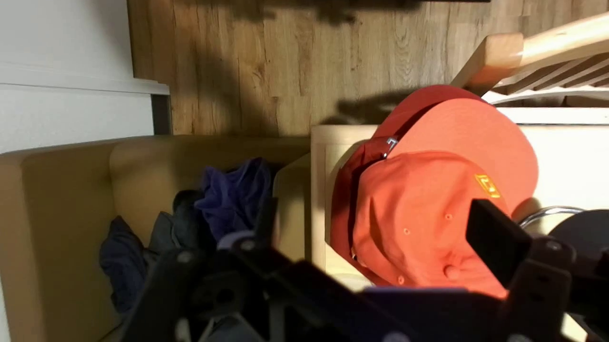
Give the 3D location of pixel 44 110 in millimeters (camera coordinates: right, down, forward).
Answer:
(-658, -154, 875)

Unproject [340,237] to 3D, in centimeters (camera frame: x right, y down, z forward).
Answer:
(4.4, 8.9, 47.0)

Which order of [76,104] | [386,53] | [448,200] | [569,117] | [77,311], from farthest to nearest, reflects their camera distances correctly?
[386,53]
[76,104]
[77,311]
[569,117]
[448,200]

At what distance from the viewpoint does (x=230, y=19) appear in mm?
1272

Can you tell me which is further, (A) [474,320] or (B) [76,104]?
(B) [76,104]

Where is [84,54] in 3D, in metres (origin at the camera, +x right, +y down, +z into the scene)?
(-0.694, -0.366, 1.088)

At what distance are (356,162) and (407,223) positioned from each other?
4.08 inches

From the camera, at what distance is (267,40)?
1259 millimetres

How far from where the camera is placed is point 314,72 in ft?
4.085

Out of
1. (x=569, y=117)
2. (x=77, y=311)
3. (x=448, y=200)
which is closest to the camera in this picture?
(x=448, y=200)

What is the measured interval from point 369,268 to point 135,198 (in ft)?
2.383

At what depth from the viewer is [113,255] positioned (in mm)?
900

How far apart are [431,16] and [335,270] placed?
96.9 cm

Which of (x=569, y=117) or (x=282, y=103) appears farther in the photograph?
(x=282, y=103)

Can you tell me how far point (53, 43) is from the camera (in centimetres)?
97.3

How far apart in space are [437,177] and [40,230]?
82.3 cm

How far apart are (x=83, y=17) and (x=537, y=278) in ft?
4.442

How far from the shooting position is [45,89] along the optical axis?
0.879 m

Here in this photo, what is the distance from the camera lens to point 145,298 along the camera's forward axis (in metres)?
0.090

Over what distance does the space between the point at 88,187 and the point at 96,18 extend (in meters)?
0.621

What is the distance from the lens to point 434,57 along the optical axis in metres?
1.156

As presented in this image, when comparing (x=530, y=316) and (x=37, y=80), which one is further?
(x=37, y=80)

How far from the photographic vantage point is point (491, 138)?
1.365ft
